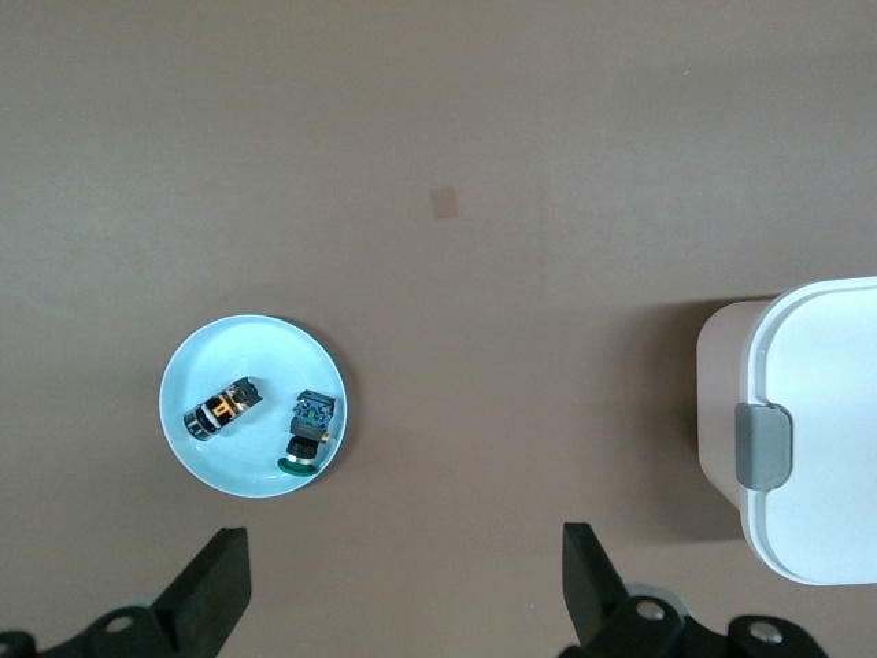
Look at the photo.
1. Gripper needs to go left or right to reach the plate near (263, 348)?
Left
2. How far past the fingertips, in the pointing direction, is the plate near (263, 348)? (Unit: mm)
370mm
